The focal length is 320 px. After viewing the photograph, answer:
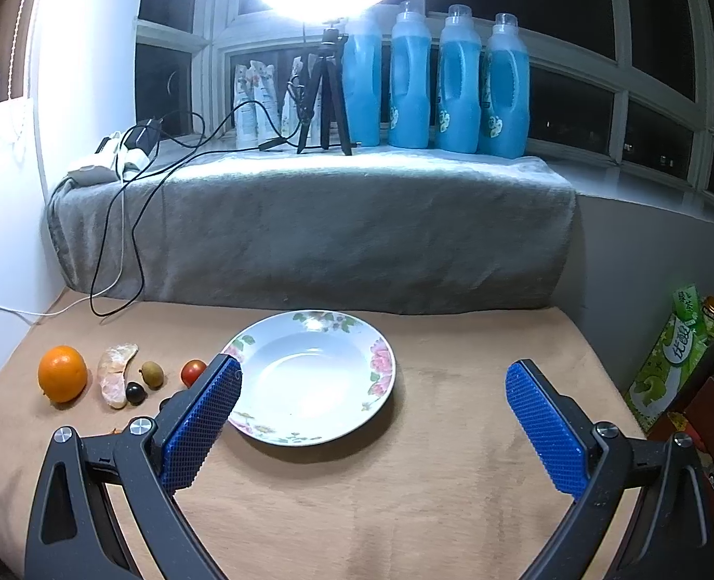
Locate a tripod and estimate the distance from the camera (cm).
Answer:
(329, 91), 42.0 cm

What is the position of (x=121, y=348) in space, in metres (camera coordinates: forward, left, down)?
(0.322, 0.298, 0.080)

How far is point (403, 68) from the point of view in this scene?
471 mm

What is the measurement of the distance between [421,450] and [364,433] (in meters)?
0.052

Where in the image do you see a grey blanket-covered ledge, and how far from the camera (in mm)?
(313, 232), 361 mm

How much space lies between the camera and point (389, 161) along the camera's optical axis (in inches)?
13.54

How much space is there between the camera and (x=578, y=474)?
55 millimetres

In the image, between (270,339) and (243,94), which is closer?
(270,339)

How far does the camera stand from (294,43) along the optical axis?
2.688 ft

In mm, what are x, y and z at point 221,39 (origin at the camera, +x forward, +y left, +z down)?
(774, 482, -844)

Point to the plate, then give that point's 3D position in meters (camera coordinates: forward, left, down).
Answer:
[313,377], at (0.318, 0.045, 0.090)

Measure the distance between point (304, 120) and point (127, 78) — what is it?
1.670 ft

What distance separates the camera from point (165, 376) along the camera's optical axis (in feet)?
1.023

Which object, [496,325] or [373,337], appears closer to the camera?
[373,337]

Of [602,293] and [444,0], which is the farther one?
[444,0]

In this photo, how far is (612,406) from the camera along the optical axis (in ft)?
0.781

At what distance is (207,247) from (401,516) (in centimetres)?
36.6

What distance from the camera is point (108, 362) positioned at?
290mm

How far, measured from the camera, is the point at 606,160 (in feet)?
2.994

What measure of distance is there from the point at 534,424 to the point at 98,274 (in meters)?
0.601
